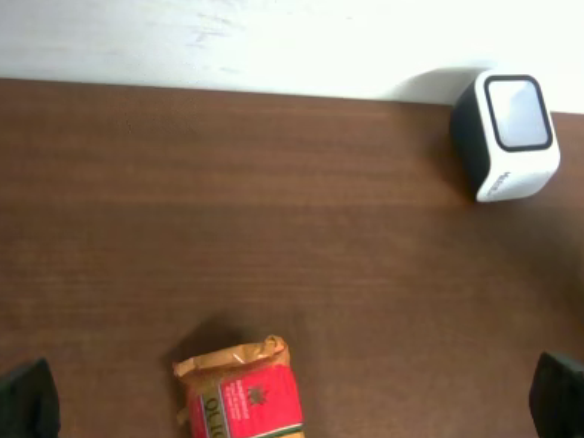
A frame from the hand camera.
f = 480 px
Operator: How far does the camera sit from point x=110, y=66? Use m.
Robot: 0.504 m
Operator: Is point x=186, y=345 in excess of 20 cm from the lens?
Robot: yes
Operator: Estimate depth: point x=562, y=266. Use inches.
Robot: 20.2 in
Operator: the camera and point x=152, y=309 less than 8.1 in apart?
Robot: no
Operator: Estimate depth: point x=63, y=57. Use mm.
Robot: 489 mm
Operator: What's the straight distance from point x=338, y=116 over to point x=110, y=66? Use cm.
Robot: 25.2 cm
